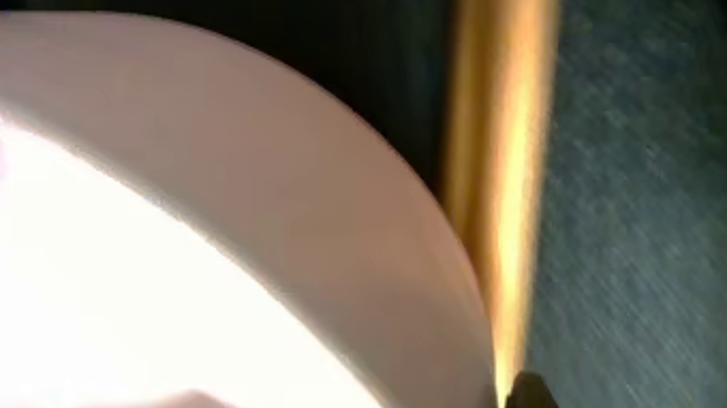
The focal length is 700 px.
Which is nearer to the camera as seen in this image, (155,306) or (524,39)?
(524,39)

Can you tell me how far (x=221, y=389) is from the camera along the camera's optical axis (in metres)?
0.138

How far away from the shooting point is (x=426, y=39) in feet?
0.339

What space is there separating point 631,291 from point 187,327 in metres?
0.079

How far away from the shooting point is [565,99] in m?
0.102

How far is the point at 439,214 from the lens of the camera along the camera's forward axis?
11.1 centimetres

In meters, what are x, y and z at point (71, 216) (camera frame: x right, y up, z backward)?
(-0.047, -0.002, -0.125)

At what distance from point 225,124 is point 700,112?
6.8 cm

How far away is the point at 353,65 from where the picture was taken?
0.108 m

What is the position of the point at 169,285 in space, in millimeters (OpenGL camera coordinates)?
(-32, -14, -128)

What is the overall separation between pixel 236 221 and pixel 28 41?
3.2 cm

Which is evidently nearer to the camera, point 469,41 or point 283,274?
point 283,274

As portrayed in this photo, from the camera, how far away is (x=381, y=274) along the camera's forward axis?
0.082 m

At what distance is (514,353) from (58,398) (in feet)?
0.279

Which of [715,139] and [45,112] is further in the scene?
[715,139]

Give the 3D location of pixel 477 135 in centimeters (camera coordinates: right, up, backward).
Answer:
(1.8, 1.1, -10.8)

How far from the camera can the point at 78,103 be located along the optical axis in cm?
7.4

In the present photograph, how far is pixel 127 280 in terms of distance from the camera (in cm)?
13.0

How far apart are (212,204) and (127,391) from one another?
8.3 centimetres

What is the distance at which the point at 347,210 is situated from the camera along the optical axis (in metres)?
0.086

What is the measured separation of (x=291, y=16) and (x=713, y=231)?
75mm

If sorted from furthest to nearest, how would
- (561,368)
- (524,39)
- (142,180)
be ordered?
(561,368) → (524,39) → (142,180)

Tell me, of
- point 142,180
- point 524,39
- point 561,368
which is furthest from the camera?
point 561,368
